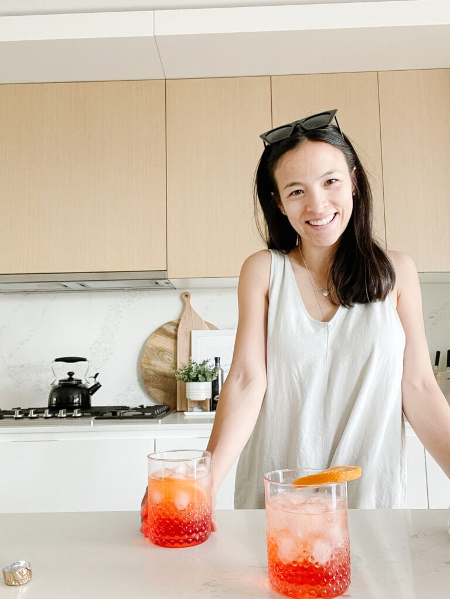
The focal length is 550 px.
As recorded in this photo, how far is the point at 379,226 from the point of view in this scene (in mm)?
2584

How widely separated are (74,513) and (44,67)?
2375 millimetres

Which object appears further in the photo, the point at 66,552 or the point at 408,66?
the point at 408,66

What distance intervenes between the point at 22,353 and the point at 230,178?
4.67ft

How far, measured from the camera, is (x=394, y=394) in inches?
43.3

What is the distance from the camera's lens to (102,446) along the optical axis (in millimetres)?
2273

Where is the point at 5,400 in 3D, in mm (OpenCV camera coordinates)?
(-1148, 529, 2887)

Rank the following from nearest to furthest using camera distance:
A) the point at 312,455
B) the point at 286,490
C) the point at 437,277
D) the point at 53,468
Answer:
the point at 286,490
the point at 312,455
the point at 53,468
the point at 437,277

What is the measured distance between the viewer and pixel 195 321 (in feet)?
9.45

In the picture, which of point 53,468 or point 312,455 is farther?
point 53,468

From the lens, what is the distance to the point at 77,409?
251 cm

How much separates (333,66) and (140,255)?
1.28 metres

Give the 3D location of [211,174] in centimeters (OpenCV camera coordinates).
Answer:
(-6, -60, 264)

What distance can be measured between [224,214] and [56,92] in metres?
1.04

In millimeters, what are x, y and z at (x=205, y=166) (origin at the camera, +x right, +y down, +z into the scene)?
(-94, -639, 2645)

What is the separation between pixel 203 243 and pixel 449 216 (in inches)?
45.3

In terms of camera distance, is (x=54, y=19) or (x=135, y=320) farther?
(x=135, y=320)

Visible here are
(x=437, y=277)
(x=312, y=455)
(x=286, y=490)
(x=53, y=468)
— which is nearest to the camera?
(x=286, y=490)

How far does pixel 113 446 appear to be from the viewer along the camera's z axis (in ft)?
7.45

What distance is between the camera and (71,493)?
88.3 inches

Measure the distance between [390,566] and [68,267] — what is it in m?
2.27

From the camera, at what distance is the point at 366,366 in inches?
43.6

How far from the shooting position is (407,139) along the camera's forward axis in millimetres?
2627
